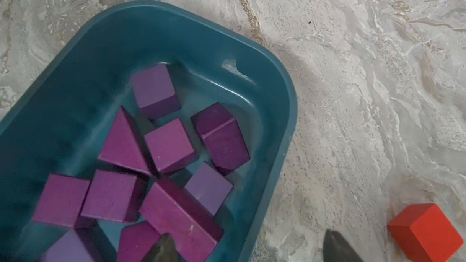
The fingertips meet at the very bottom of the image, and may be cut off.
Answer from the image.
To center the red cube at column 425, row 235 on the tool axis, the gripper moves 12.5 centimeters to the right and 7.6 centimeters down.
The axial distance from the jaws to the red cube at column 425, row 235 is 6.4 centimeters.
